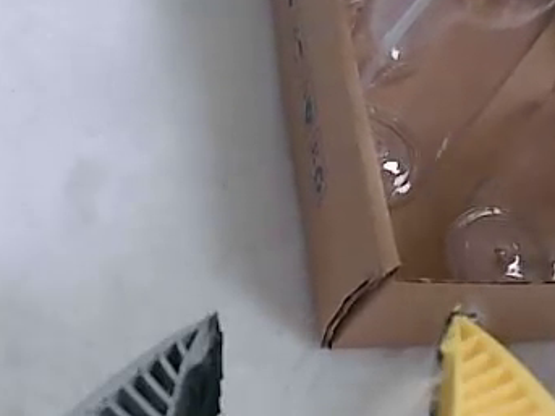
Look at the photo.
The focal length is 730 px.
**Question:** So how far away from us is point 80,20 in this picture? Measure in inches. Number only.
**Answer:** 10.0

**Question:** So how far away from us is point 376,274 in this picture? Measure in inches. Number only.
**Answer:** 7.0

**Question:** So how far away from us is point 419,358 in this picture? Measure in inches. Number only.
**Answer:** 8.3

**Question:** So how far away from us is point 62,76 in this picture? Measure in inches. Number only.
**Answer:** 9.5

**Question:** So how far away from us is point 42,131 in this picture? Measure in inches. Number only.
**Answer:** 9.0

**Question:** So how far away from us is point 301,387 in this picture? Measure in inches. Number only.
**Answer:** 7.8

